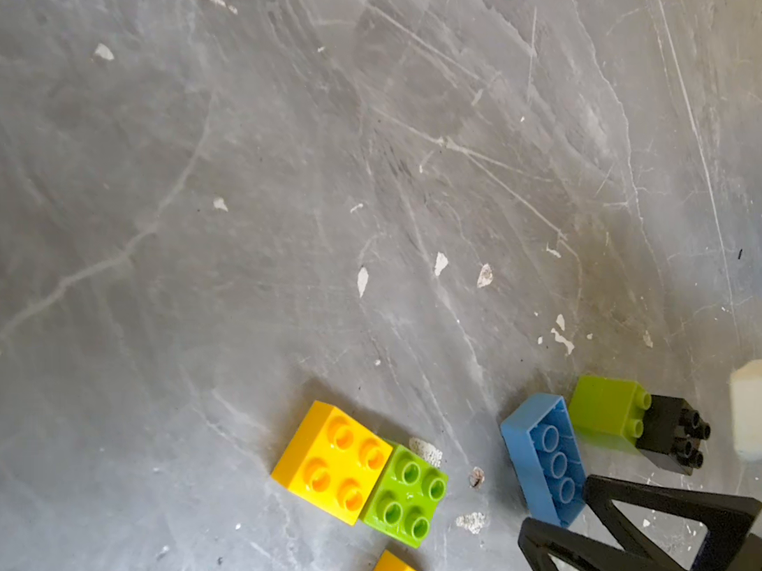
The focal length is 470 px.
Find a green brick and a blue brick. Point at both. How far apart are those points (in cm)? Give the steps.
Green brick: pixel (408, 493), depth ≈ 19.4 cm
Blue brick: pixel (538, 431), depth ≈ 23.8 cm
Gap across the image ≈ 6.7 cm
Depth gap = 23.8 − 19.4 = 4.4 cm
Straight-line distance = √(gap across the image² + depth gap²) = √(6.7² + 4.4²) = 8.0 cm
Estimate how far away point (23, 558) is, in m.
0.135
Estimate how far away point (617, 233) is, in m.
0.313
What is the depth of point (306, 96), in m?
0.180
